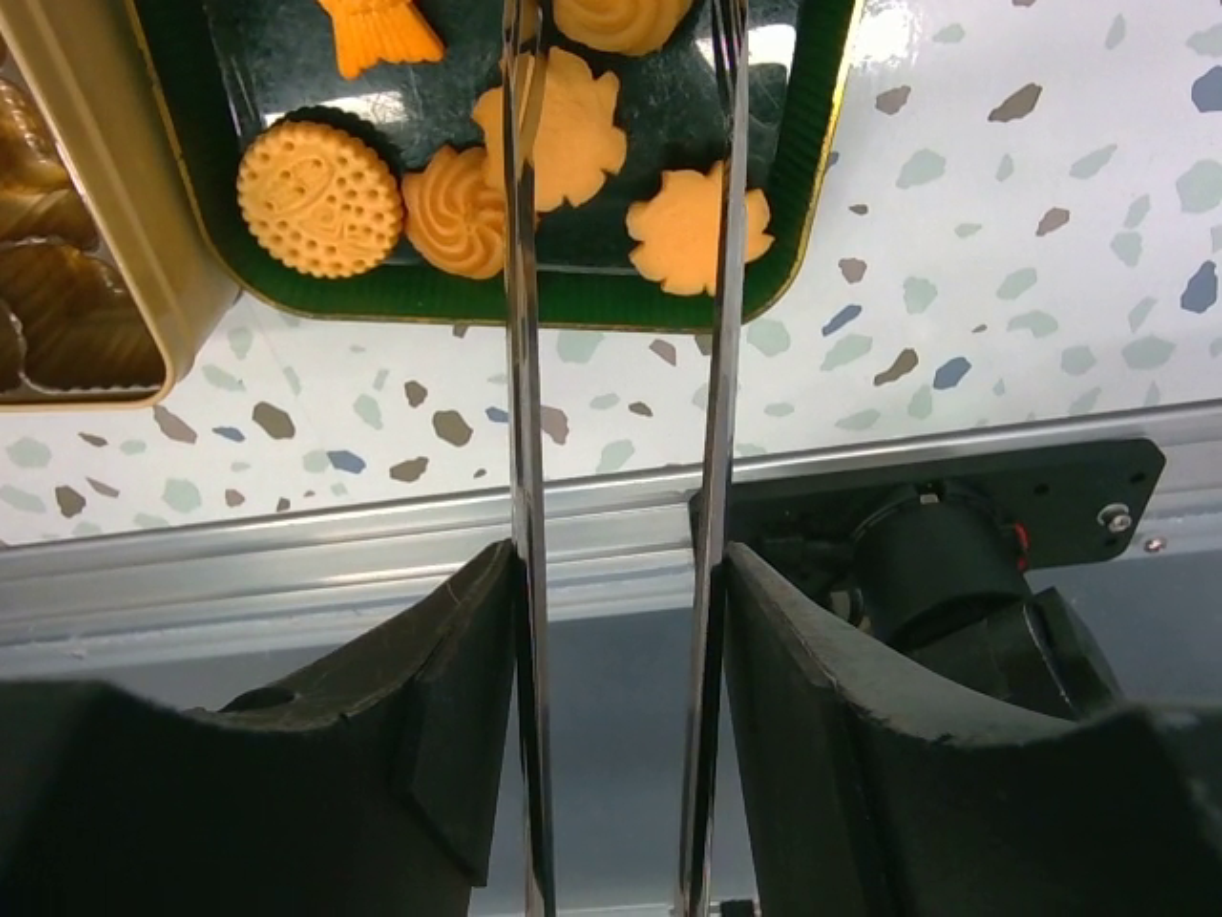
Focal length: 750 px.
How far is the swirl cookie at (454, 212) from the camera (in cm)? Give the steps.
Physical size ≈ 3.7 cm
Edges: (454, 151), (454, 274)
Size in the image = 274 − 151 = 123 px
Depth = focal length × physical size / size in the image = 750 × 3.7 / 123 = 22.6 cm
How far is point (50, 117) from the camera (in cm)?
16.7
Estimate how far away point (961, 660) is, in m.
0.24
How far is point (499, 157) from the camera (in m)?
0.22
